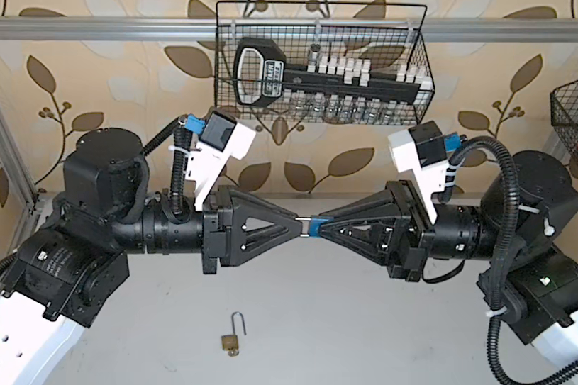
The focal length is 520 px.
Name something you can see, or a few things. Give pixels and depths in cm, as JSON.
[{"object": "black socket tool set", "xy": [337, 93], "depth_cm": 87.4}, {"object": "open brass padlock", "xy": [230, 343], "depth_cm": 98.2}]
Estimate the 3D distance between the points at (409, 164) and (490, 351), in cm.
19.5
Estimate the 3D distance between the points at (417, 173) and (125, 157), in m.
0.265
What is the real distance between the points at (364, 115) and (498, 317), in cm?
50.9
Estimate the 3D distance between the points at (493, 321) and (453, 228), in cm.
9.7
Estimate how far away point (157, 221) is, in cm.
49.2
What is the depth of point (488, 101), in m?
1.071
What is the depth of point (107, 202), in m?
0.452
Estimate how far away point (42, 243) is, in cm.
45.4
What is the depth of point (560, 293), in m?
0.484
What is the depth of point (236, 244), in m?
0.513
